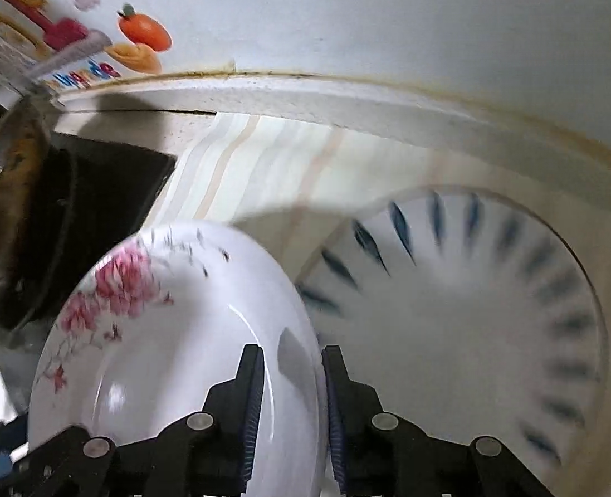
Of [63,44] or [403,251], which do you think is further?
[63,44]

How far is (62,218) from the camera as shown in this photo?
0.277 meters

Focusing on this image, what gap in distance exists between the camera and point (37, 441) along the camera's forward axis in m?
0.145

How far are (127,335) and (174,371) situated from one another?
1.53 inches

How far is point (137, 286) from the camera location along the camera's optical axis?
0.177m

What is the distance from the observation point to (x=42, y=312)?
289 mm

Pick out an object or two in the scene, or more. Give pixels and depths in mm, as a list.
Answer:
- bowl (180, 363): 162 mm

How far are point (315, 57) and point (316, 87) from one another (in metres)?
0.023

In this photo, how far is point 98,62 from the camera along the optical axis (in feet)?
1.055

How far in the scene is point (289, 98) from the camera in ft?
0.813

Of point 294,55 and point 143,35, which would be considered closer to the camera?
point 294,55

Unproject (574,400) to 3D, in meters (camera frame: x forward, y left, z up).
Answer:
(0.136, -0.153, -0.082)

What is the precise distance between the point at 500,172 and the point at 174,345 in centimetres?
22.0

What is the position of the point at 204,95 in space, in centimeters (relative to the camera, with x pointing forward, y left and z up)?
(29.5, 9.4, 14.6)

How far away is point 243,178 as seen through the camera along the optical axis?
27.2 centimetres

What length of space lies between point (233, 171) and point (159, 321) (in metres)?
0.151

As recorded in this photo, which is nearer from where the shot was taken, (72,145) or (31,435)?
(31,435)

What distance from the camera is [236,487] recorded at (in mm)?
57
